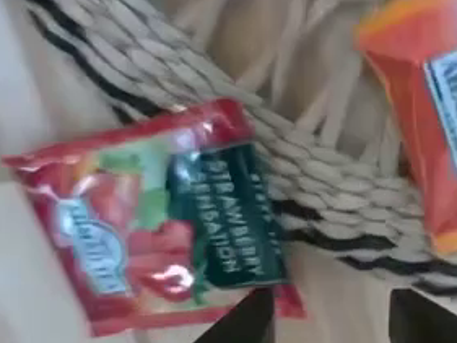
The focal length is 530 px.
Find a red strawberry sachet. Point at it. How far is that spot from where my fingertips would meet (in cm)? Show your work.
Where the fingertips would meet: at (336, 308), depth ≈ 10.9 cm
Red strawberry sachet: at (145, 191), depth ≈ 14.9 cm
Forward = object depth − fingertip depth = 14.9 − 10.9 = 4.0 cm
Right of the fingertips ≈ -5.0 cm
Down from the fingertips ≈ -2.6 cm
Distance = √(forward² + right² + down²) = √(4.0² + (-5.0)² + (-2.6)²) = 6.9 cm
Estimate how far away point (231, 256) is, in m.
0.151
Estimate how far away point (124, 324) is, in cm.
17.1
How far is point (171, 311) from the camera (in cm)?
16.5
